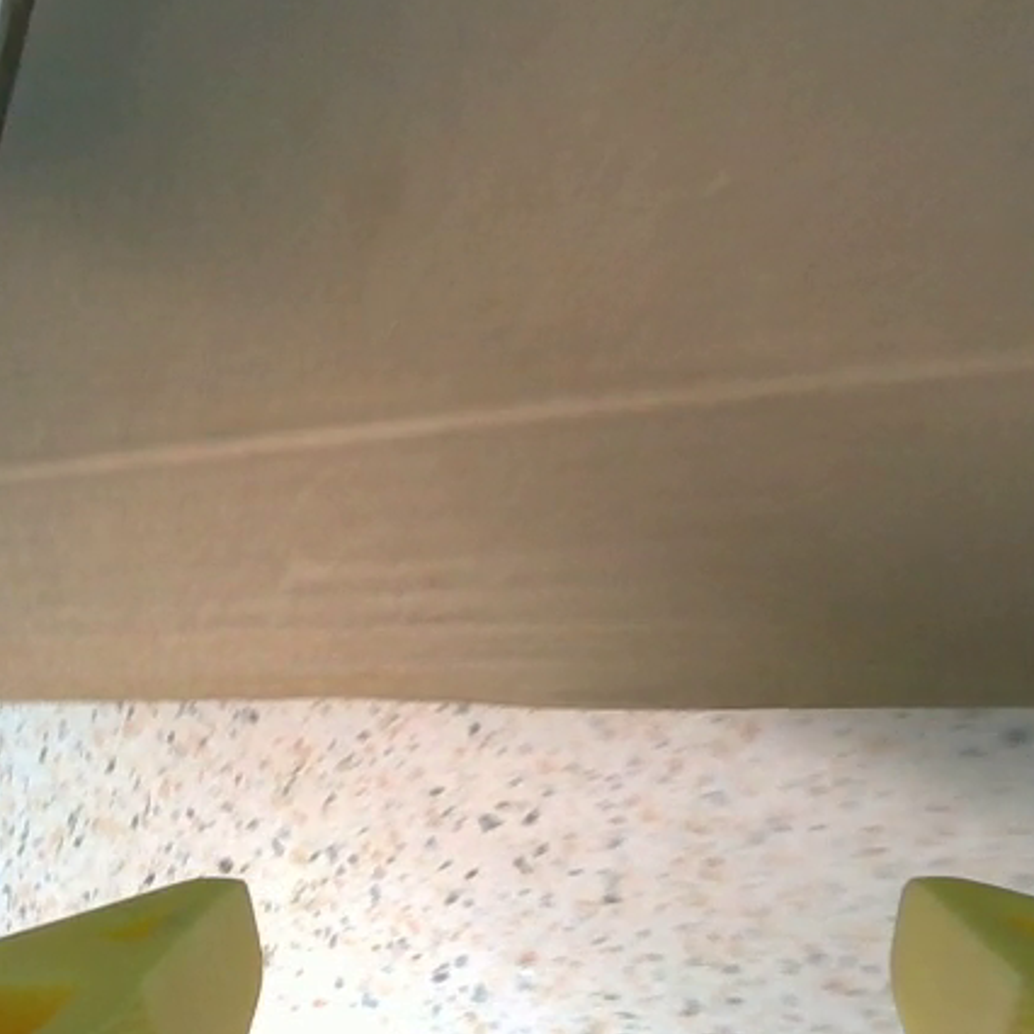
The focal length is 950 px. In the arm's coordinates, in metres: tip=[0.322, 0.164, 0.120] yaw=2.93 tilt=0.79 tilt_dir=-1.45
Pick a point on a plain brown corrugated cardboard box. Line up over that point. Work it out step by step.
Plain brown corrugated cardboard box: pixel (537, 343)
Going straight down, the gripper lands at: (738, 882)
Gap right in the picture ≈ -0.021 m
Gap up in the picture ≈ 0.095 m
Picture right, in the arm's axes = (cos(yaw), sin(yaw)) = (cos(2.93), sin(2.93)) = (-0.978, 0.210)
Picture up, in the arm's axes = (-sin(yaw), cos(yaw)) = (-0.210, -0.978)
Move = gap right × picture right + gap up × picture up = -0.021 × (-0.978, 0.210) + 0.095 × (-0.210, -0.978) = (0.001, -0.097) m
Goal = tip + move = (0.322, 0.164) + (0.001, -0.097) = (0.323, 0.067) m
Length of the move = √(0.001² + (-0.097)²) = 0.097 m
Lined up before the move (within 0.02 m)? 0.097 ≥ 0.02, so no
